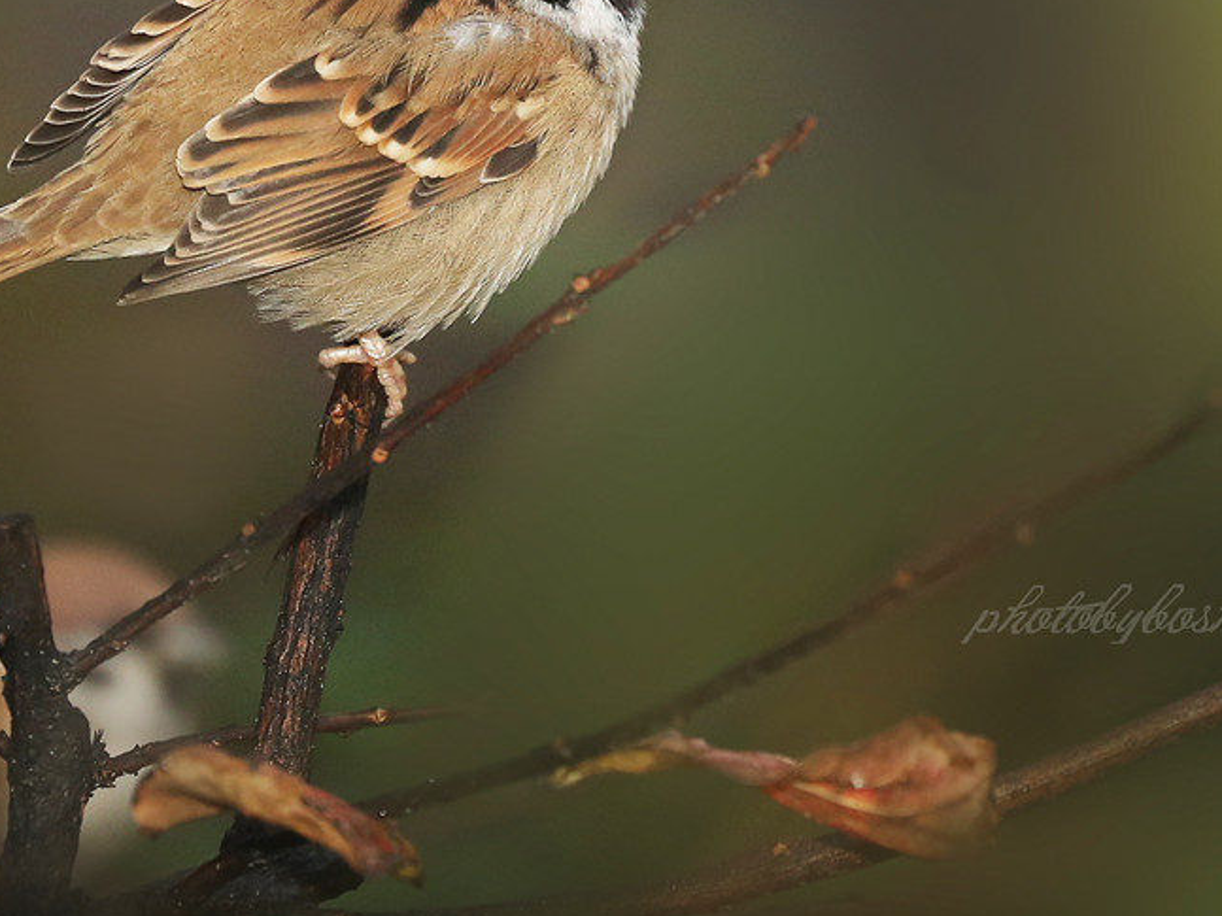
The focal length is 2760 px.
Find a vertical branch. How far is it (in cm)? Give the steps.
Position in the image: (316, 580)
Edges: (276, 763), (361, 369)
Apparent span = √((361 - 276)² + (763 - 369)²) = 403 px
Physical span ≈ 6.0 cm
Depth = focal length · physical span / apparent span = 2760 · 6.0 / 403 = 41.1 cm
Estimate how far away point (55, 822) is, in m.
0.350
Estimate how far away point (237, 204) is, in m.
0.483
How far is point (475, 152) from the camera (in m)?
0.502
